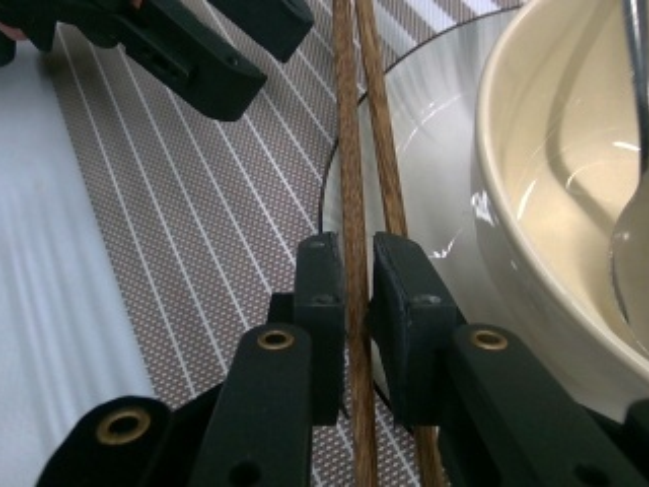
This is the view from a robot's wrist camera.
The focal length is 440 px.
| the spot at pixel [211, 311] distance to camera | 15.9 cm |
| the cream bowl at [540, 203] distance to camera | 14.5 cm |
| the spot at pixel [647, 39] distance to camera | 11.2 cm |
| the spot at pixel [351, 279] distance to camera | 9.7 cm |
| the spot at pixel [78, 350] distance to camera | 15.9 cm |
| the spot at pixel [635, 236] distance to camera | 12.2 cm |
